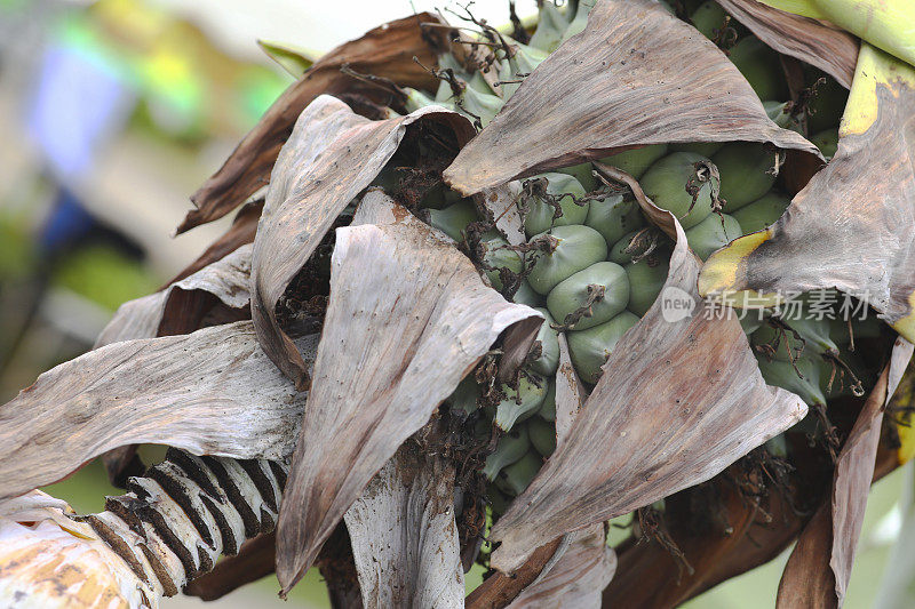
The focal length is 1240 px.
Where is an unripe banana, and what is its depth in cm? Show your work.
Position in the image: (565, 256)
Endpoints: (528, 282), (599, 233)
Apparent size = sqrt((599 - 528)^2 + (282 - 233)^2) = 86 px
Actual size ≈ 7.4 cm
Distance from the camera = focal length * actual size / apparent size = 1240 * 7.4 / 86 = 106.7 cm
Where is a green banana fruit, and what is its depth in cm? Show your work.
Position in the image: (580, 295)
Endpoints: (550, 311), (628, 279)
Apparent size = sqrt((628 - 550)^2 + (311 - 279)^2) = 84 px
Actual size ≈ 7.2 cm
Distance from the camera = focal length * actual size / apparent size = 1240 * 7.2 / 84 = 106.3 cm
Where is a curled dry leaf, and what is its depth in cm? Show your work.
Position in the image: (652, 418)
Endpoints: (511, 569), (738, 322)
Apparent size = sqrt((738 - 511)^2 + (569 - 322)^2) = 335 px
Actual size ≈ 26.9 cm
Distance from the camera = focal length * actual size / apparent size = 1240 * 26.9 / 335 = 99.6 cm
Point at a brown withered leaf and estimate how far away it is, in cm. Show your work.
Position in the image: (383, 366)
Endpoints: (280, 582), (445, 239)
Apparent size = sqrt((445 - 280)^2 + (582 - 239)^2) = 381 px
Actual size ≈ 29.5 cm
Distance from the camera = focal length * actual size / apparent size = 1240 * 29.5 / 381 = 96.0 cm
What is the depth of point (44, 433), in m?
0.984
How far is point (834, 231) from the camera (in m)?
1.010
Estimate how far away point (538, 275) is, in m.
1.068
